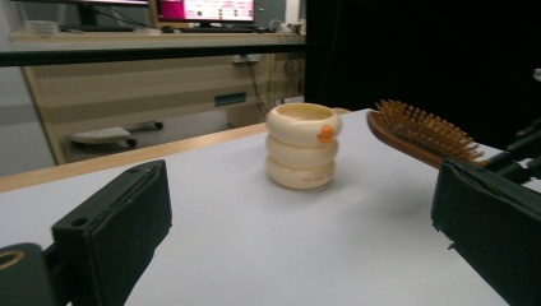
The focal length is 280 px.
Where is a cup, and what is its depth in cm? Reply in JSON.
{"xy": [303, 124], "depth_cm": 33.8}
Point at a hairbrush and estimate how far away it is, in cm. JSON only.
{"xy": [406, 128], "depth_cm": 30.0}
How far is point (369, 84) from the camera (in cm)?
161.5
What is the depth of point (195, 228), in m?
0.306
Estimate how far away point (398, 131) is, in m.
0.299
